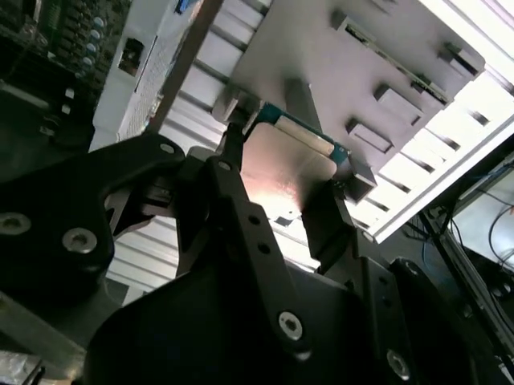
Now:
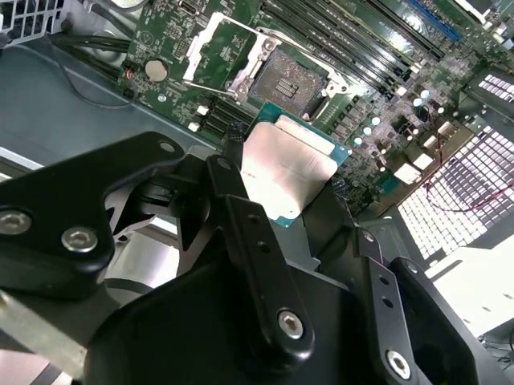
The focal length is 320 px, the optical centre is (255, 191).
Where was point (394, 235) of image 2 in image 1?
hidden
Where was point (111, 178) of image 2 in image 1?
on the gripper
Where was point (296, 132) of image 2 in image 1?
moved
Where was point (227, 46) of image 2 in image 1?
out of view
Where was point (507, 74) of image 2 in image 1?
out of view
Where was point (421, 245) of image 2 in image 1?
hidden
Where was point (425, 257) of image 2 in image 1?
hidden
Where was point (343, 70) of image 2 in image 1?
out of view
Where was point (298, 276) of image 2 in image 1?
on the gripper
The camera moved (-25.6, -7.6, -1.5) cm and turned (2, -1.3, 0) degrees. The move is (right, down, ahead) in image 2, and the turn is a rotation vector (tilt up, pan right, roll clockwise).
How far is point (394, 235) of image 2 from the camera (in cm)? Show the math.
In image 1: hidden, so can't triangulate
Depth by eye ≈ 31.4 cm
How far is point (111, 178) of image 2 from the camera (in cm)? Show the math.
In image 1: it moves with the camera, so can't triangulate
Depth by eye ≈ 8.2 cm
